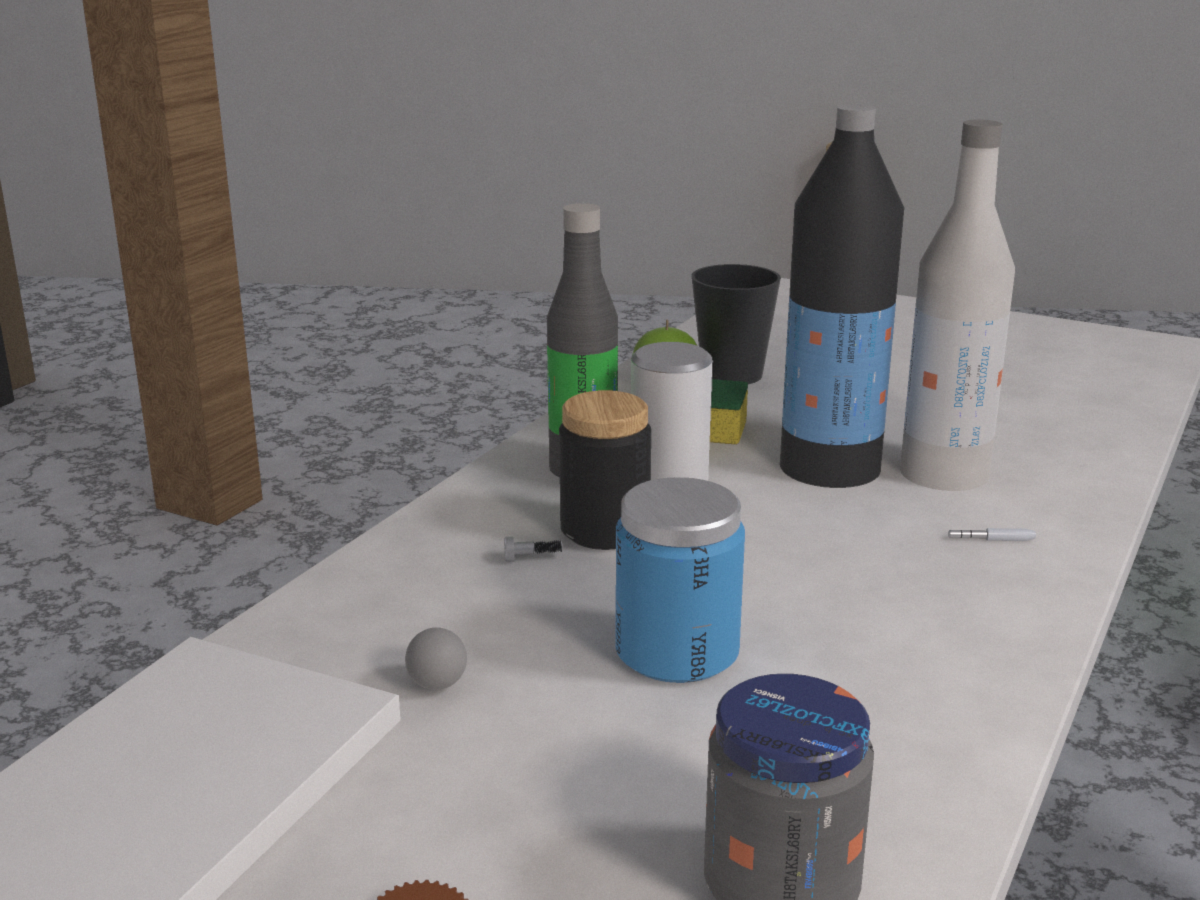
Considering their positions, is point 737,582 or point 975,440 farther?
point 975,440

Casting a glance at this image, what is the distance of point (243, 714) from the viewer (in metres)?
0.830

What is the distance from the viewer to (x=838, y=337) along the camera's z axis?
1.115m

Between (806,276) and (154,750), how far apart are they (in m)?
0.616

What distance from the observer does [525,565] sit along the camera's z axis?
41.07 inches

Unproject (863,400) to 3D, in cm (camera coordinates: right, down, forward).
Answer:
(21.8, -4.1, 114.0)

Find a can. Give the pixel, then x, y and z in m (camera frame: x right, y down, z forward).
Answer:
(675, 406), at (0.060, -0.035, 1.101)

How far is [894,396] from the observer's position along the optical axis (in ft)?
4.472

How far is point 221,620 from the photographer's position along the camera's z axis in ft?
8.279

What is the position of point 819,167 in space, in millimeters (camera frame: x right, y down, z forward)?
(176, -226, 1099)

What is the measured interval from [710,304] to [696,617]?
547mm

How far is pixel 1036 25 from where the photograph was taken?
12.814 ft

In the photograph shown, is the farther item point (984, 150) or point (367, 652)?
point (984, 150)

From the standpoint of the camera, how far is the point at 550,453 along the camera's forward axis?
1.193m

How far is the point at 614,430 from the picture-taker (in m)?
1.023

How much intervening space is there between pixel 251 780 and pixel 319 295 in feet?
12.157

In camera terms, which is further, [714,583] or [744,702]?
[714,583]

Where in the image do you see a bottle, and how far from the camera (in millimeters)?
(579, 323), 1126 millimeters

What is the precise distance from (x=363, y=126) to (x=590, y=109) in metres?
0.706
